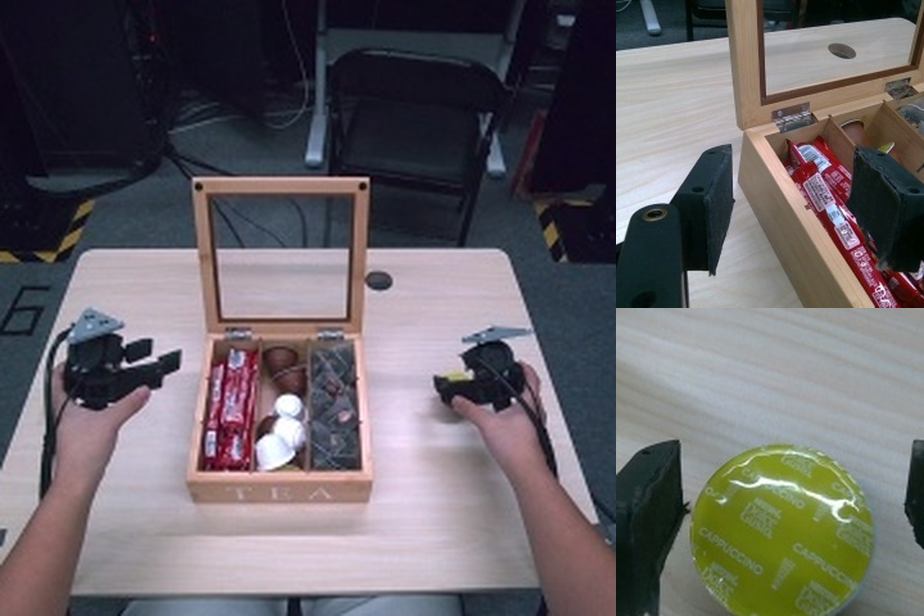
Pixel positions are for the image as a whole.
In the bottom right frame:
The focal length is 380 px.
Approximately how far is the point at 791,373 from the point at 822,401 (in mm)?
20

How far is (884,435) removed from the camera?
6.45 inches

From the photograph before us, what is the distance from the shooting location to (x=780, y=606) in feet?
0.34

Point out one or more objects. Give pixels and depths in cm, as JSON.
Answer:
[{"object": "yellow-green capsule", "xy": [783, 534], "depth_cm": 10.7}]

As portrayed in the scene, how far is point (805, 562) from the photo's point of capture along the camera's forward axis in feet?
0.35

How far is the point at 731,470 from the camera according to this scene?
0.11 meters

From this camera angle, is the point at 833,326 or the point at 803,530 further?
the point at 833,326

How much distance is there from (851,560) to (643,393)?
11.5 cm

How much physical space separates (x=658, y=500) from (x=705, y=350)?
116 mm

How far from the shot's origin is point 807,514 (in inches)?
4.32

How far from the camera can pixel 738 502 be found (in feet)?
0.34

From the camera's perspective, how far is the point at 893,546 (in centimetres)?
14.6

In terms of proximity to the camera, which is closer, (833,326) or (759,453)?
(759,453)

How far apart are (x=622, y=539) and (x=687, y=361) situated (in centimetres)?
12.5

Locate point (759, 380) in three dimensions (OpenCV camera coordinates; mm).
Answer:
(-5, -37, 172)

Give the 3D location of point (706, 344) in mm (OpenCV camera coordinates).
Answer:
(-30, -57, 179)

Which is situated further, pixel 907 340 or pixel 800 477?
pixel 907 340

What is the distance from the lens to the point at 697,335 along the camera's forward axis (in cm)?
18.1
